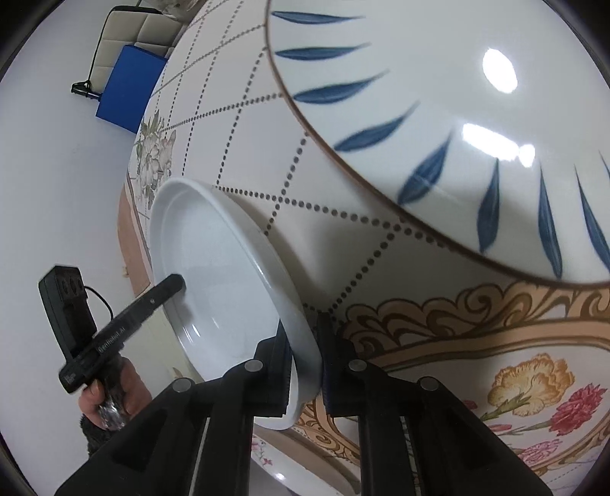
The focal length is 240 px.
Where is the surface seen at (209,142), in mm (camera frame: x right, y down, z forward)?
(-67, -83, 143)

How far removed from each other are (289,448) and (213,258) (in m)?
0.20

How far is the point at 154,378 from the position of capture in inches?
20.86

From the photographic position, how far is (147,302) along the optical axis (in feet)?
0.58

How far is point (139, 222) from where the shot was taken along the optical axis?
0.32 meters

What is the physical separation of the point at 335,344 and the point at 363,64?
118 mm

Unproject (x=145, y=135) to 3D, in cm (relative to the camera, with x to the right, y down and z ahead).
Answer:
(-20.5, -16.2, 22.4)

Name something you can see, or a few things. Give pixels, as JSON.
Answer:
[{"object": "dark knitted sleeve", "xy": [89, 435]}]

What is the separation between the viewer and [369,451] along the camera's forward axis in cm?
4.1

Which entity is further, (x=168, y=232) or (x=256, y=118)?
(x=168, y=232)

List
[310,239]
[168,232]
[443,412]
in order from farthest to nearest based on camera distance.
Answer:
[168,232], [310,239], [443,412]

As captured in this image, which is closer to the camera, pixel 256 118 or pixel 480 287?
pixel 480 287

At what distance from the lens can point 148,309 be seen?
175mm

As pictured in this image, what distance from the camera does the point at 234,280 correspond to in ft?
0.48

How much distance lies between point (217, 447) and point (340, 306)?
0.09 m

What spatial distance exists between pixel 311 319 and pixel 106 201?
2.473ft

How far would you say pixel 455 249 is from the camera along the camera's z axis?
0.07 meters

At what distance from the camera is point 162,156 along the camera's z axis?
20.1cm
